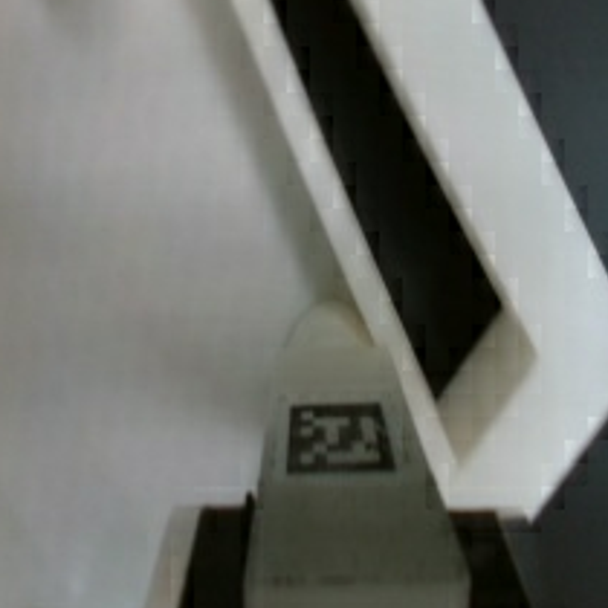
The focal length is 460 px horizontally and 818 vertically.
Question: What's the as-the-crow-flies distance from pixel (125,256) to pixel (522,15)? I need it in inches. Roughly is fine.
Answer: Somewhere around 5 in.

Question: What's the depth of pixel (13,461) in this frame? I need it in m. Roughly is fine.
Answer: Depth: 0.17 m.

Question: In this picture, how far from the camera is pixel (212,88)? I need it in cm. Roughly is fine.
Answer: Somewhere near 14 cm.

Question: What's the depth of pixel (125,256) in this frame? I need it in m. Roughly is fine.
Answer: It's about 0.15 m away.

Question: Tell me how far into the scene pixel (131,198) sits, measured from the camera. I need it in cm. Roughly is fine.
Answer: The camera is 15 cm from pixel (131,198).

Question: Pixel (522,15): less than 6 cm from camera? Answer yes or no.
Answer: no

